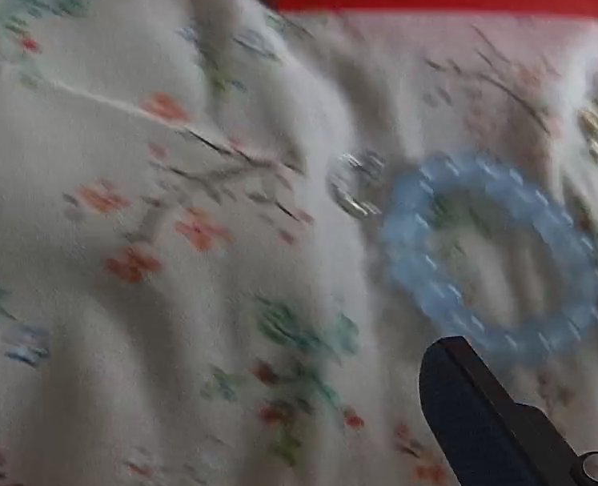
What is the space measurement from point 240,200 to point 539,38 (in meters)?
0.139

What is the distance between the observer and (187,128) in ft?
0.474

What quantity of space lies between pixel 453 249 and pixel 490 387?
71 mm

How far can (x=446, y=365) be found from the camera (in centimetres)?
10.5

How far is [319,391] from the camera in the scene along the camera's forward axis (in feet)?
0.445

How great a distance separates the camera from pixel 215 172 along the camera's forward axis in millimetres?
143

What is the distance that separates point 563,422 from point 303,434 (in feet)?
0.261

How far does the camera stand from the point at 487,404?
0.302 feet

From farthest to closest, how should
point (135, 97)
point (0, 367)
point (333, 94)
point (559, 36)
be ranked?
1. point (559, 36)
2. point (333, 94)
3. point (135, 97)
4. point (0, 367)

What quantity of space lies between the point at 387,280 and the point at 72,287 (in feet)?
0.257

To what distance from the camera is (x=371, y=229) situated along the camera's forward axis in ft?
0.509

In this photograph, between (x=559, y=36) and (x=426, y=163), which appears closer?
(x=426, y=163)

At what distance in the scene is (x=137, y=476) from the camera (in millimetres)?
116

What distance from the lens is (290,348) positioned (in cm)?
13.7

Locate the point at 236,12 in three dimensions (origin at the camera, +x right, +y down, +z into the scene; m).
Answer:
(-0.017, -0.067, 0.159)

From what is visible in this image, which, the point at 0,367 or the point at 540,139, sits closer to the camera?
the point at 0,367

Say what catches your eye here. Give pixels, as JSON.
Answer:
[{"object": "pale blue bead bracelet", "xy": [488, 251]}, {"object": "small silver ring", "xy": [358, 178]}]

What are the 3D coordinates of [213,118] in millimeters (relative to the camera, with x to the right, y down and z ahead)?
(-22, -32, 148)
